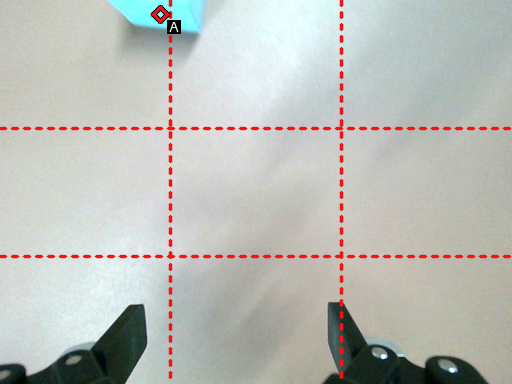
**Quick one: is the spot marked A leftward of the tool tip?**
yes

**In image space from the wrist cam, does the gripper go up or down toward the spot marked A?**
That's a move up.

